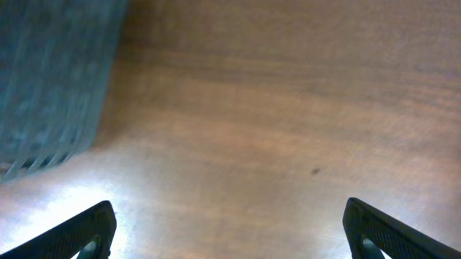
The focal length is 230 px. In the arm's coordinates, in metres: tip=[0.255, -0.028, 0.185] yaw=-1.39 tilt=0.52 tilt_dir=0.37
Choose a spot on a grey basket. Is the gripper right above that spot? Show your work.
Grey basket: at (60, 32)
Where the gripper would land: (247, 166)
Offset right in the picture ≈ -0.166 m
Offset up in the picture ≈ 0.128 m
Picture right, in the arm's axes = (cos(yaw), sin(yaw)) = (cos(-1.39), sin(-1.39)) = (0.180, -0.984)
Picture up, in the arm's axes = (-sin(yaw), cos(yaw)) = (0.984, 0.180)
Move = offset right × picture right + offset up × picture up = -0.166 × (0.180, -0.984) + 0.128 × (0.984, 0.180) = (0.096, 0.186) m
Target = tip + move = (0.255, -0.028) + (0.096, 0.186) = (0.351, 0.158) m
Distance to move = √(0.096² + 0.186²) = 0.209 m
Lined up (within 0.02 m)? 0.209 ≥ 0.02, so no
